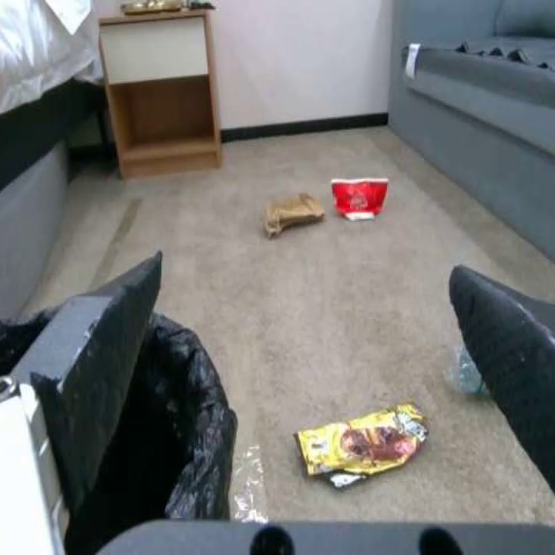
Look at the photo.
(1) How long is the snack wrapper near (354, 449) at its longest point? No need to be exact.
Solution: ~18 cm
